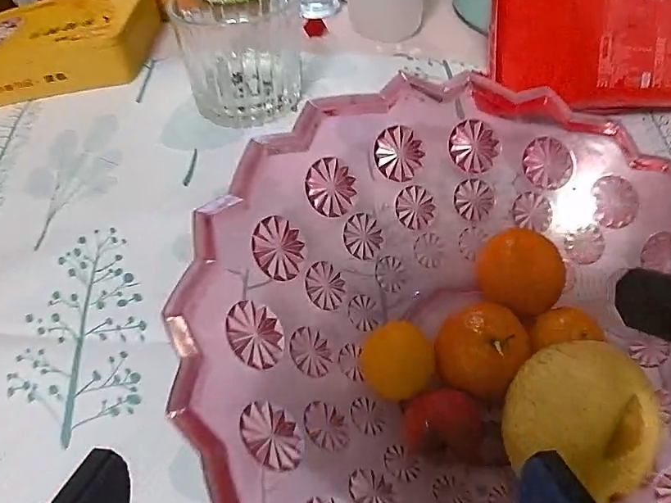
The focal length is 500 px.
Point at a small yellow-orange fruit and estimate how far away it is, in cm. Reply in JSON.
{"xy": [394, 360], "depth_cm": 21.3}
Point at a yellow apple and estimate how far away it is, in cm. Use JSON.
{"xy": [580, 414], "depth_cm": 15.8}
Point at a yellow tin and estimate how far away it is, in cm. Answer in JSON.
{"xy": [52, 40], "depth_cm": 31.2}
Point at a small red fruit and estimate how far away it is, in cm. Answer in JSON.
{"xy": [443, 421], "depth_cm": 19.9}
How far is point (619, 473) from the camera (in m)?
0.159
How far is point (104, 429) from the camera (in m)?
0.231
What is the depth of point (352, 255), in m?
0.247
